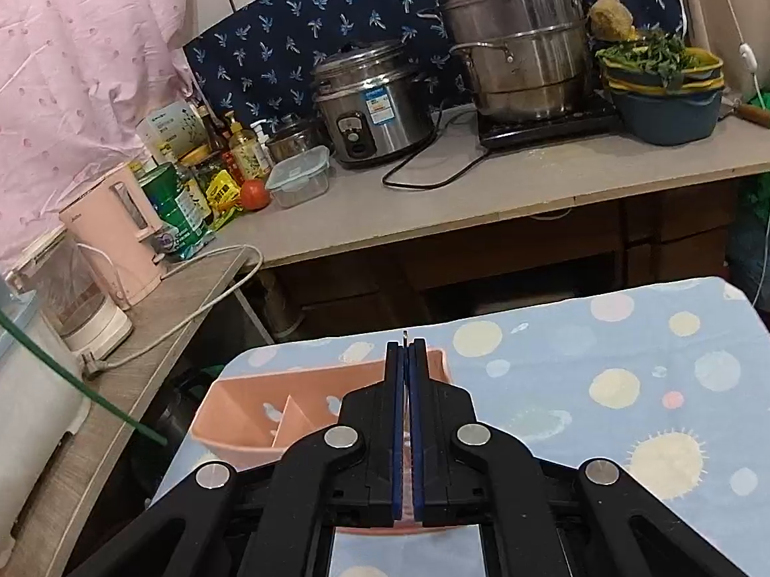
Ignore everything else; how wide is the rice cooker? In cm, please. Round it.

About 23 cm.

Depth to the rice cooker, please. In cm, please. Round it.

About 82 cm.

